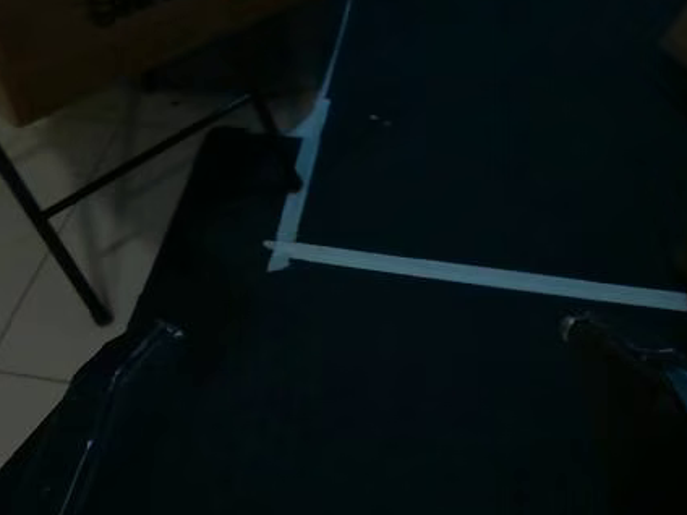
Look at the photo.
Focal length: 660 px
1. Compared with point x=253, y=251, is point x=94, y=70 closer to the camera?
yes
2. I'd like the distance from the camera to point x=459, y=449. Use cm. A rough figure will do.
83 centimeters
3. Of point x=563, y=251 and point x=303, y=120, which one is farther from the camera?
point x=303, y=120
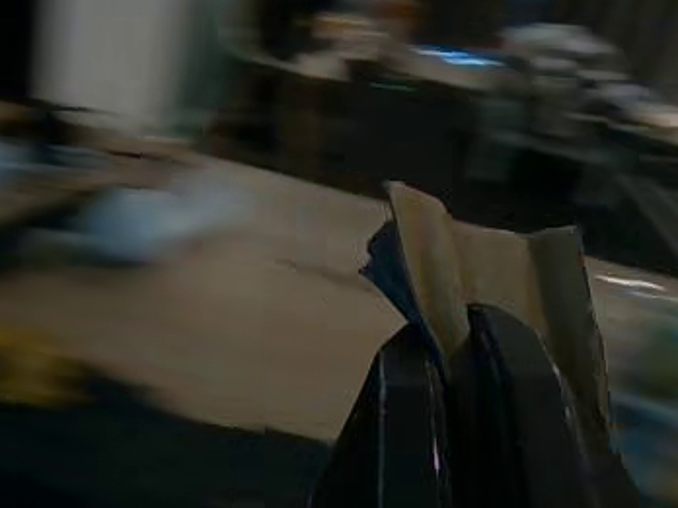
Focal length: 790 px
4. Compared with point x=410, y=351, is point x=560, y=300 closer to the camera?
no
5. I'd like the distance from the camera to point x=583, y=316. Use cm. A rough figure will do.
12 centimeters
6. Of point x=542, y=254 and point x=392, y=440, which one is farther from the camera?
point x=542, y=254
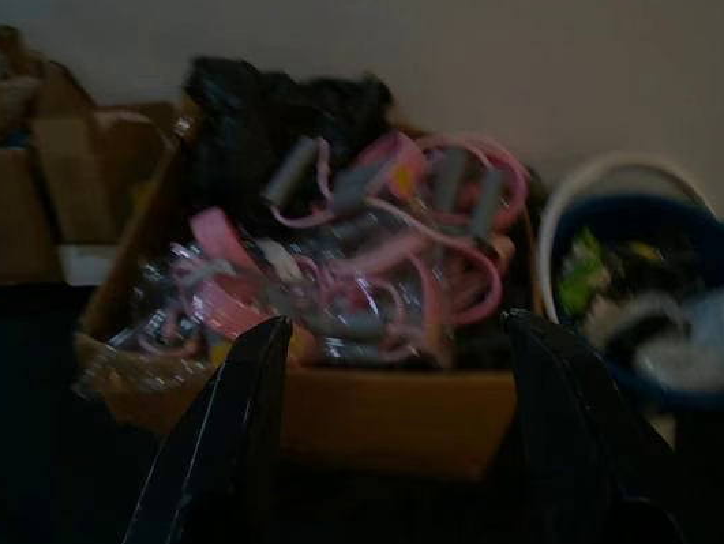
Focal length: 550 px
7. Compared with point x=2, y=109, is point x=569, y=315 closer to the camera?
yes
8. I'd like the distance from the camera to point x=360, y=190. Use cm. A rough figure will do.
65 centimeters
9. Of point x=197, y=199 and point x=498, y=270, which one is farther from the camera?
point x=197, y=199
